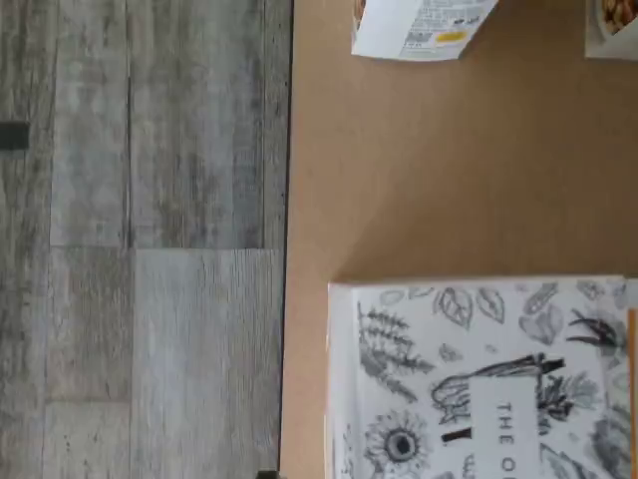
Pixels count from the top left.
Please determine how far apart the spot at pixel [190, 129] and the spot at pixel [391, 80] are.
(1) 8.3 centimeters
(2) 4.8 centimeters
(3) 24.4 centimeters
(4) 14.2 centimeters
4
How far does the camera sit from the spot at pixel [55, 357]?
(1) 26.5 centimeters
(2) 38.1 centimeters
2
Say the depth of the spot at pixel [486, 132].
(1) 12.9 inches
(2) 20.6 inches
1
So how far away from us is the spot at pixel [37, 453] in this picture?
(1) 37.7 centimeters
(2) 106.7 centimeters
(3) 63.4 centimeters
1
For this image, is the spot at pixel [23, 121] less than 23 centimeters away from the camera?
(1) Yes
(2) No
2
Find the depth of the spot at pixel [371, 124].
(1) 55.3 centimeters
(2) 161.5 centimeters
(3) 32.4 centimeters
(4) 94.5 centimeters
3
